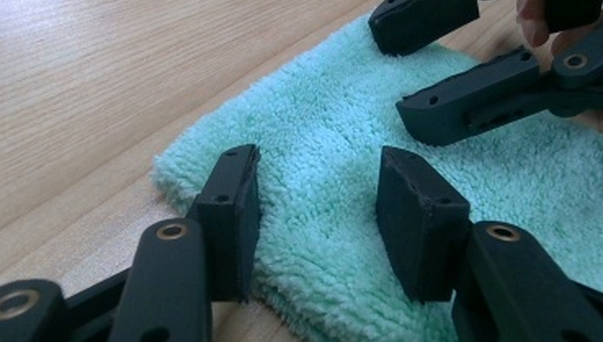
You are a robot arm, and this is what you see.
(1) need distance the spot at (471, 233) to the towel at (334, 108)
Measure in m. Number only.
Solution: 0.064
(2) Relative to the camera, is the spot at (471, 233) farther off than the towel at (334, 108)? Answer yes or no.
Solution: no
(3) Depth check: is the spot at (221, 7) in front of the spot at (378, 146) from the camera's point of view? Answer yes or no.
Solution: no
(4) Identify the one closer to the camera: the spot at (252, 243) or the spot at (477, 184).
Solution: spot at (252, 243)
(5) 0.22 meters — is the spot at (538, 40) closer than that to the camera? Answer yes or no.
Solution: yes
